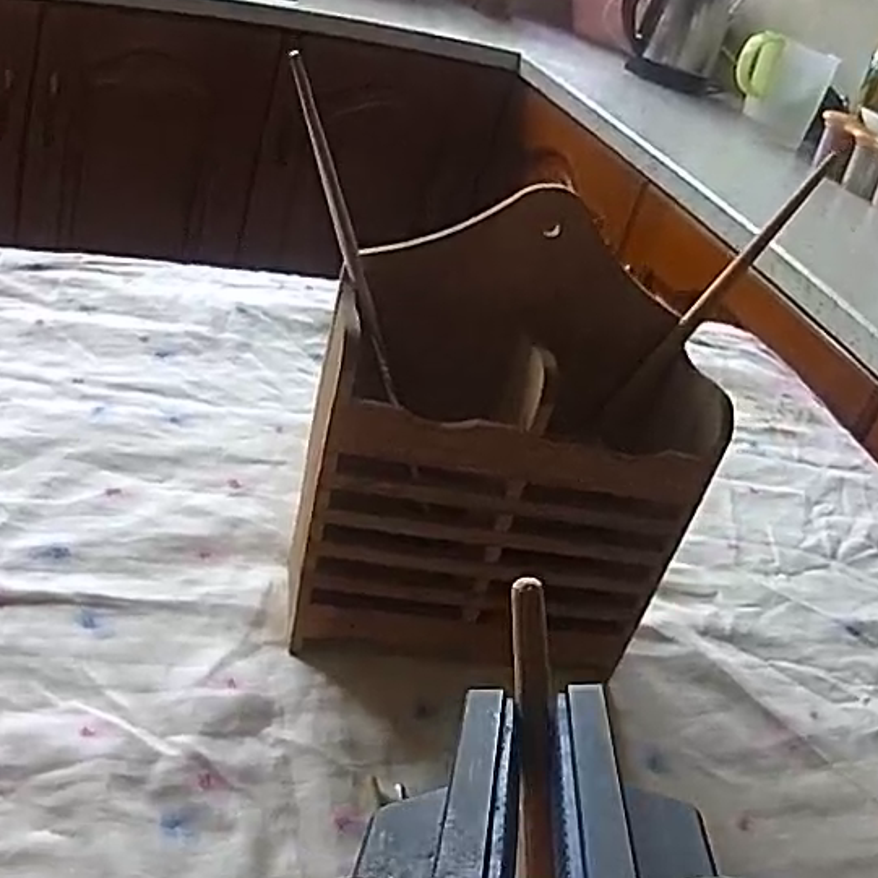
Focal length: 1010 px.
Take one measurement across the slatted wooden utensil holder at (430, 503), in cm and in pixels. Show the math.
Physical size ~ 19.2 cm
Opposite edges: (492, 663), (545, 185)
Size in pixels = sqrt((545 - 492)**2 + (663 - 185)**2) = 481 px
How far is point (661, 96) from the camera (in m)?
1.479
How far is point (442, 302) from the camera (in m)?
0.382
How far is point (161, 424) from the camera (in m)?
0.480
